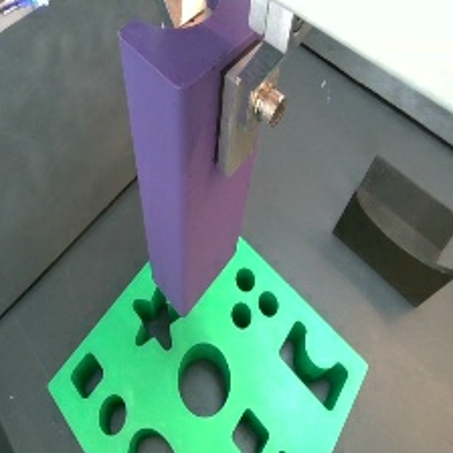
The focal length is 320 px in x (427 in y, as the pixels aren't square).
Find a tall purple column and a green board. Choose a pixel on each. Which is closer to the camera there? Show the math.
Tall purple column: at (187, 160), depth ≈ 13.4 cm
Green board: at (334, 407), depth ≈ 30.2 cm
Comparison: 13.4 < 30.2
Closer to the camera: tall purple column
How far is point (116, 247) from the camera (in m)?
0.430
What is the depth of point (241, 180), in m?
0.191
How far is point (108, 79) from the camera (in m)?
0.389
